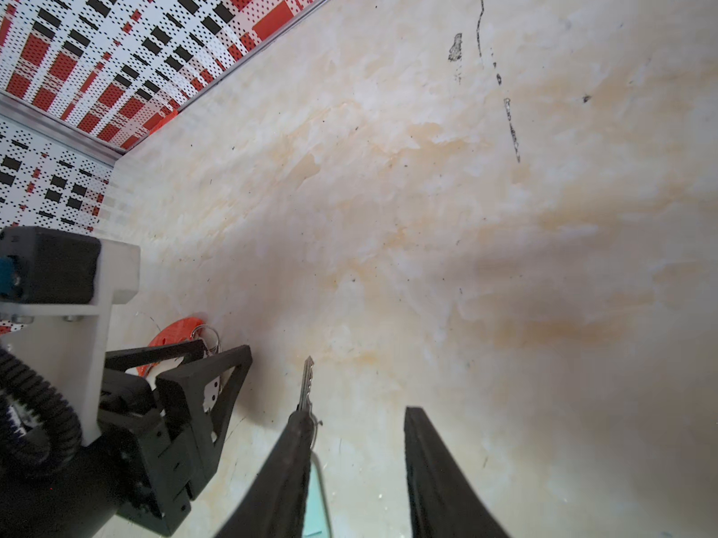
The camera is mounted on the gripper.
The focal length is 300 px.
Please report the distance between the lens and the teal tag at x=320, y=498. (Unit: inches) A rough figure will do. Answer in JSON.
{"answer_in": 7}
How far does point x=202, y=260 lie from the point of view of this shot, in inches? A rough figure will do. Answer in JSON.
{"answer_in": 13}
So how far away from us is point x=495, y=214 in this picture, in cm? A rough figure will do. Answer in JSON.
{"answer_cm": 16}
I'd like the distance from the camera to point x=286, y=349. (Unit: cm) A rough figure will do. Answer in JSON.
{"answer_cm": 22}
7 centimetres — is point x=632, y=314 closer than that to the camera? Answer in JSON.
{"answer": false}
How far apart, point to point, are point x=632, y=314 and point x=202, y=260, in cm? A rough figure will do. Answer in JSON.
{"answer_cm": 35}
